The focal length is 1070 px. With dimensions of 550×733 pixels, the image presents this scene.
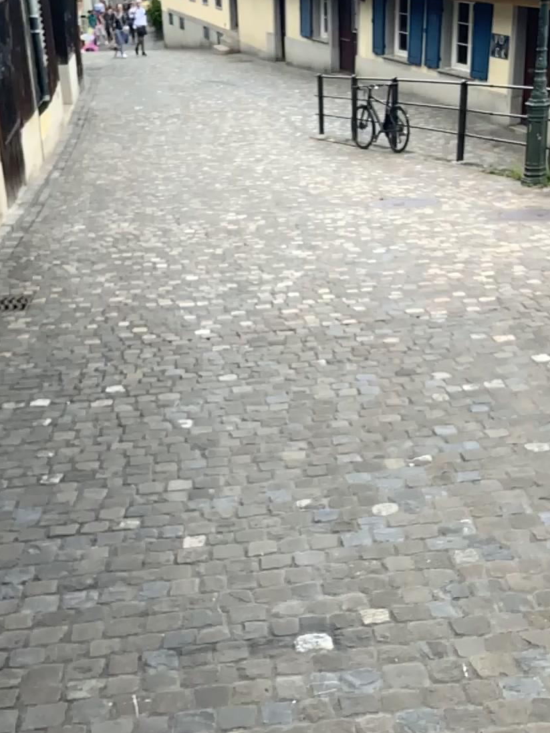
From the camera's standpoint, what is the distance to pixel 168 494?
3.86m

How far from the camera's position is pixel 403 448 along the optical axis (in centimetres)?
413

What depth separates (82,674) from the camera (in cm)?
275

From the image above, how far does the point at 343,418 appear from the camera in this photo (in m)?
4.48

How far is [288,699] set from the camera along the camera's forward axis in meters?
2.57

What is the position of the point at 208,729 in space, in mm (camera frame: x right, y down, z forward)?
(-154, 840, 2479)

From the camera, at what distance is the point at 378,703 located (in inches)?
99.2

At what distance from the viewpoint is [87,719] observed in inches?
101

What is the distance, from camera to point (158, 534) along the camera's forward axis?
140 inches

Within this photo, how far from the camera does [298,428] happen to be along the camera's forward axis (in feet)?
14.4
